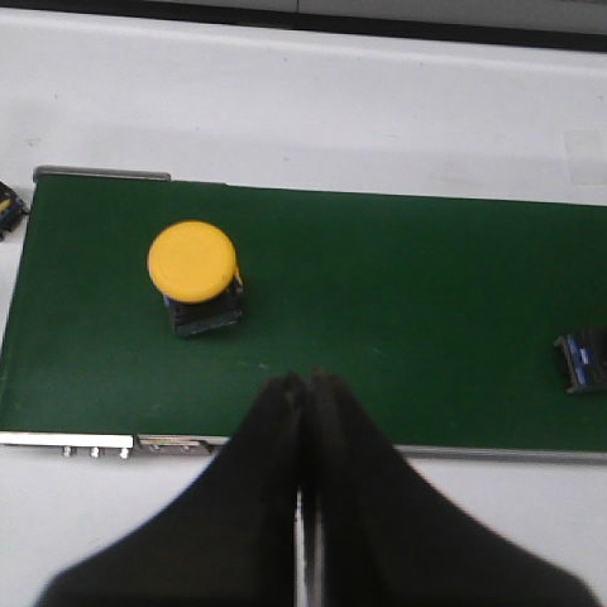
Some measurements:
Measured across, the yellow button at x=192, y=256 comes to 0.040 m.
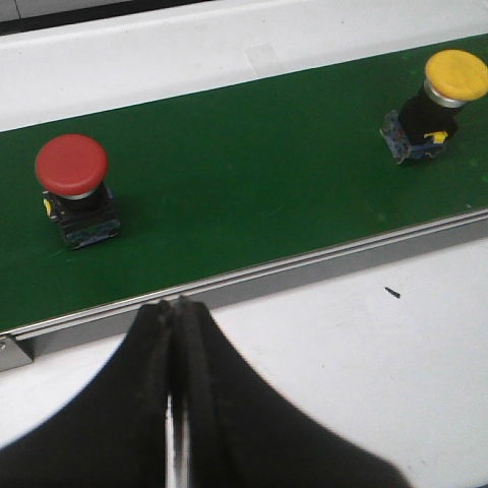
Measured across, the red button at x=72, y=162 comes to 0.036 m.
